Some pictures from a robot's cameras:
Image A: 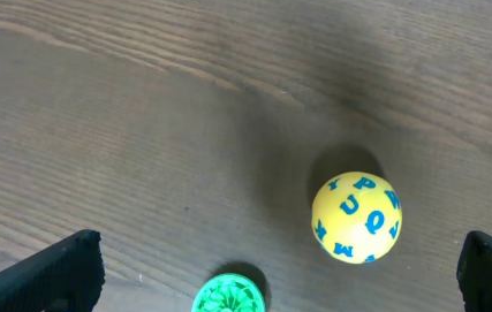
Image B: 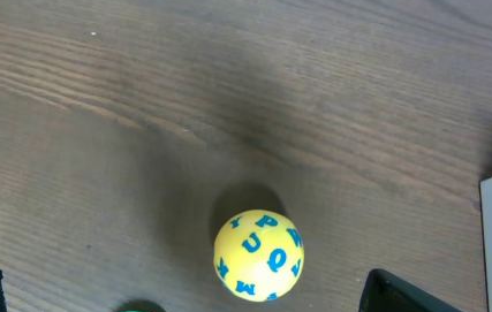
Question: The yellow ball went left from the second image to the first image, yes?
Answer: no

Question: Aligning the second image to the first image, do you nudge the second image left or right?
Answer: right

